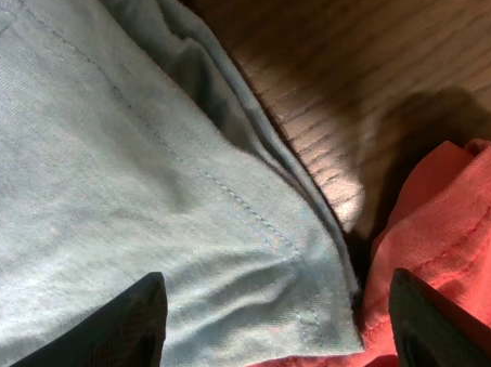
**in gripper-cam coordinates, is the cloth at pixel (118, 173) an up move or a down move?**
Up, toward the cloth at pixel (118, 173).

**I need to point straight at the red garment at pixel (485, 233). How much left/right, how much up/down?**
Shift 0.059 m to the right and 0.014 m up.

**How far does the hand have to reach forward to get level with the red garment?**
0.011 m from the fingertips.

**For the cloth at pixel (118, 173), what's the left/right correction for the gripper?**
Maybe 0.051 m to the left.

**How much does the wrist need to advance for the fingertips to be even with the cloth at pixel (118, 173)?**
Around 0.031 m forward.

